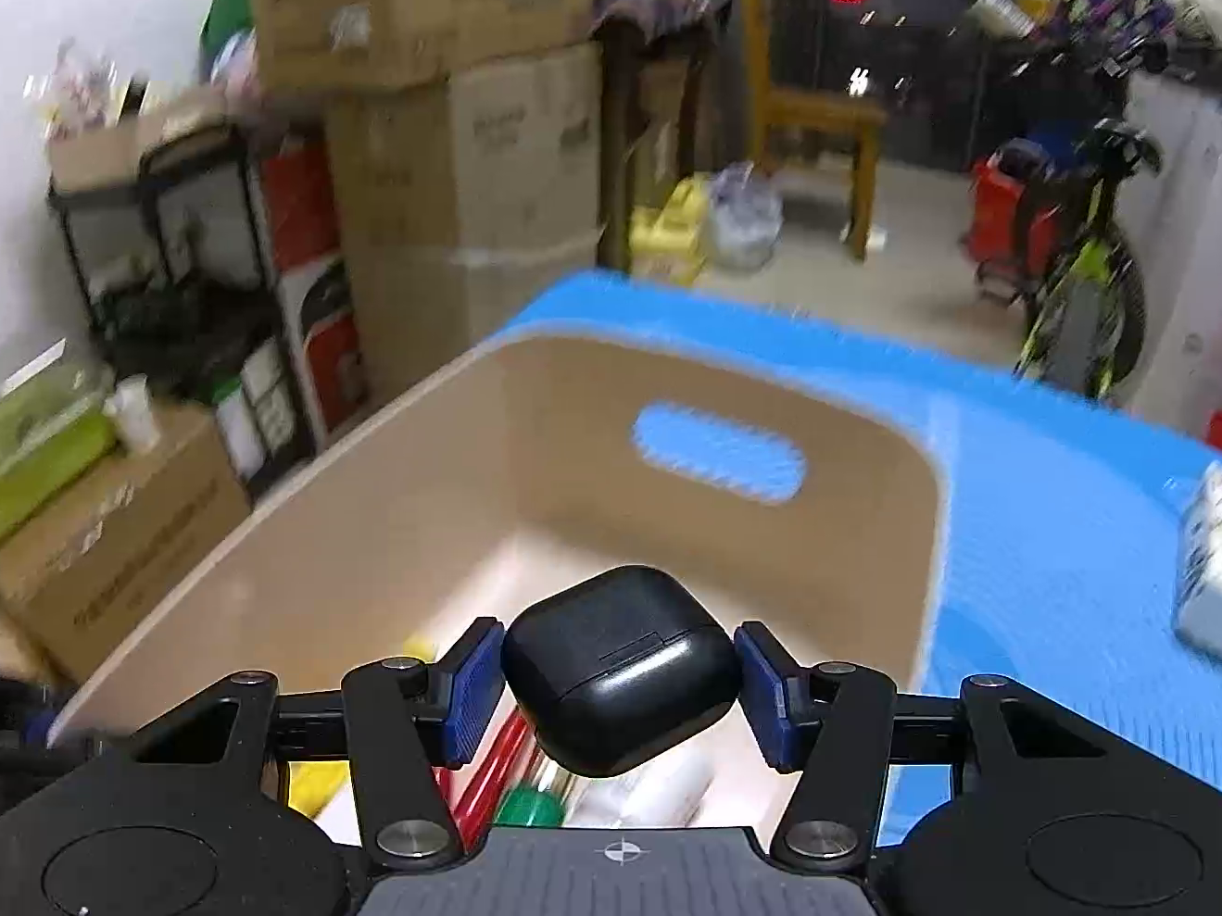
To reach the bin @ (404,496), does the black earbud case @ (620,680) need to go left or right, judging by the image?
left
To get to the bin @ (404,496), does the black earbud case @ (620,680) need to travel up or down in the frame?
up
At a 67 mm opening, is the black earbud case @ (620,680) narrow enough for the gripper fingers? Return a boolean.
true
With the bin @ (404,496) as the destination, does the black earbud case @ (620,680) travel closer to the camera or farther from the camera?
farther
